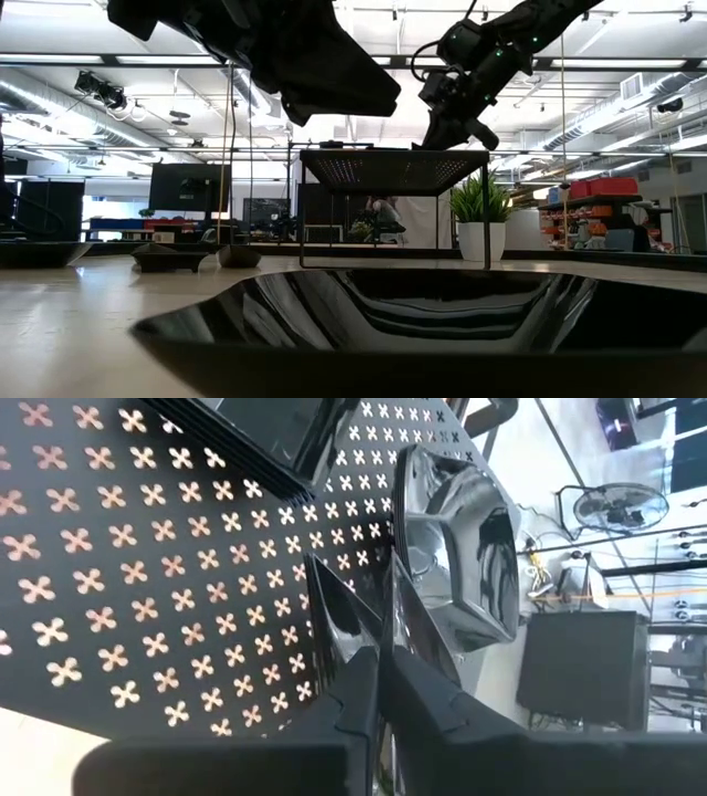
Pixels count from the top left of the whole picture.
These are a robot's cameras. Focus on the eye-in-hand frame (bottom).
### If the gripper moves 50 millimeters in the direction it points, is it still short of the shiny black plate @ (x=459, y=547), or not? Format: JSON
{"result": true}

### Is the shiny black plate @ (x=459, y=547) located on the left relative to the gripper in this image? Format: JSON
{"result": false}

